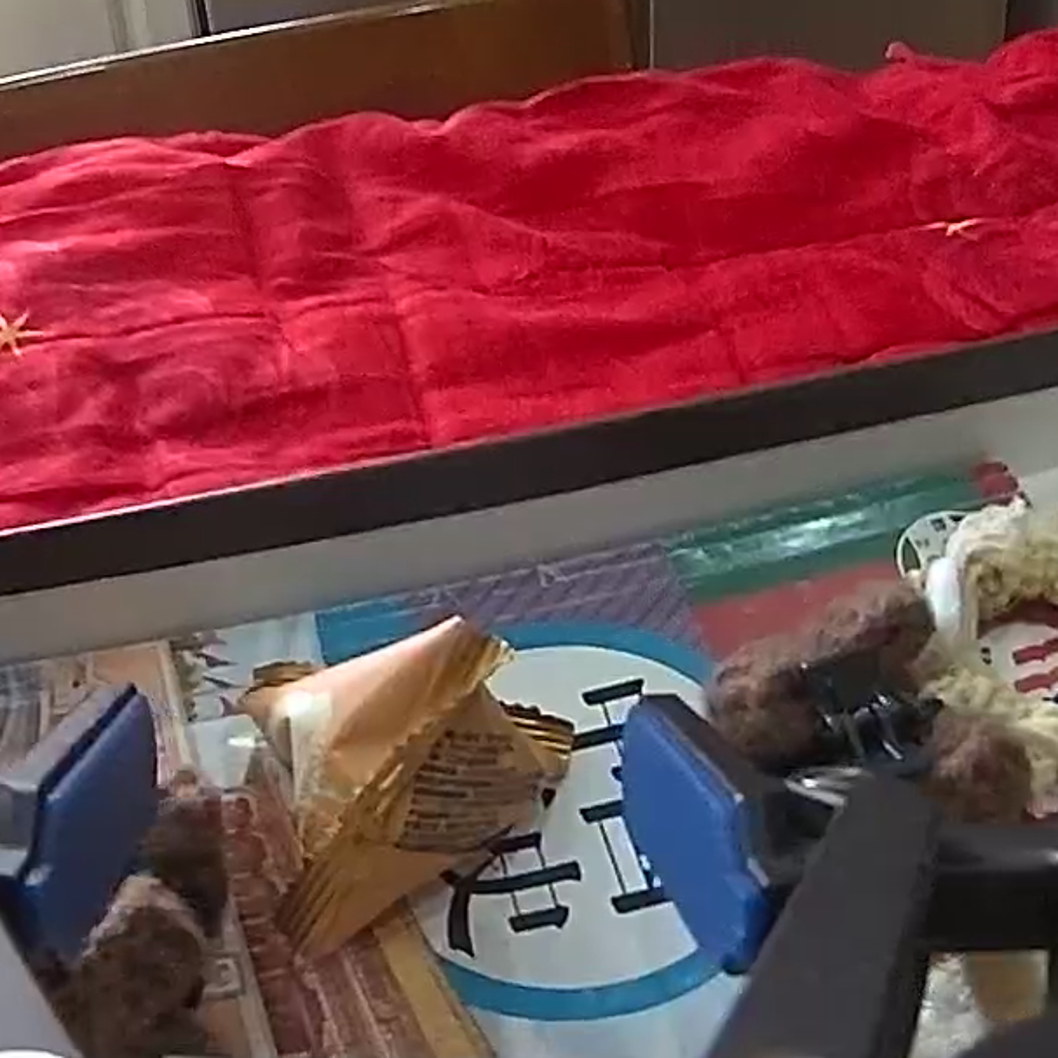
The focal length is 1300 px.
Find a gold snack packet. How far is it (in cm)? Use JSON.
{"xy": [412, 767], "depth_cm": 18.9}
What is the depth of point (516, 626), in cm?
25.1
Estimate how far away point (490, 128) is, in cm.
42.5
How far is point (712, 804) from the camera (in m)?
0.11
